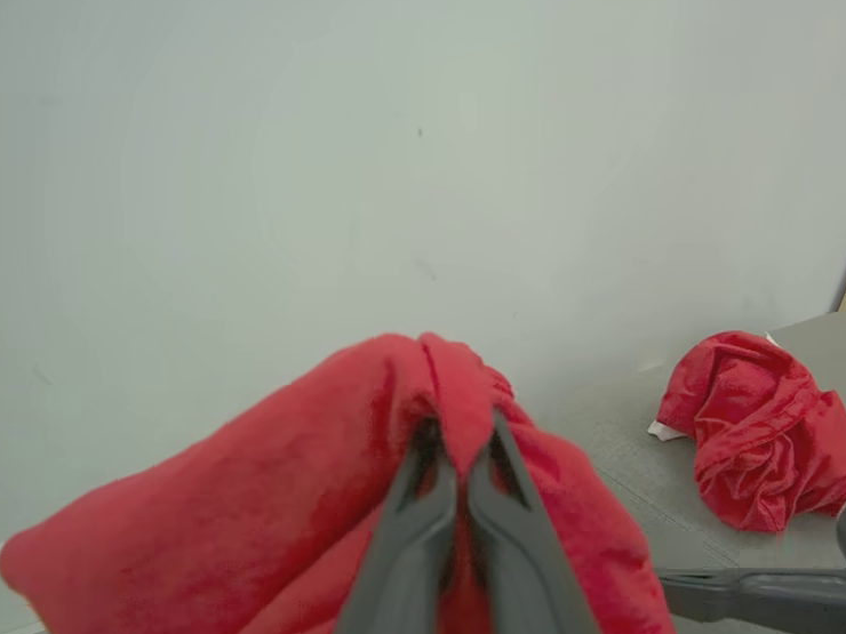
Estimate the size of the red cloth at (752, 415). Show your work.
Real span: about 16.2 cm
Edge pixels: (708, 339), (807, 511)
Span in the image = sqrt((807 - 708)^2 + (511 - 339)^2) = 198 px
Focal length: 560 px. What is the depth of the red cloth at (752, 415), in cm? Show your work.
Depth = focal length * real span / span in the image = 560 * 16.2 / 198 = 45.8 cm
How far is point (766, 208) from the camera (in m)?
1.124
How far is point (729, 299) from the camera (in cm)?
119.5
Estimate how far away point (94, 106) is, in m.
0.451
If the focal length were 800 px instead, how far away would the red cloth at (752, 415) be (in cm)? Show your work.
Depth = focal length * real span / span in the image = 800 * 16.2 / 198 = 65.5 cm
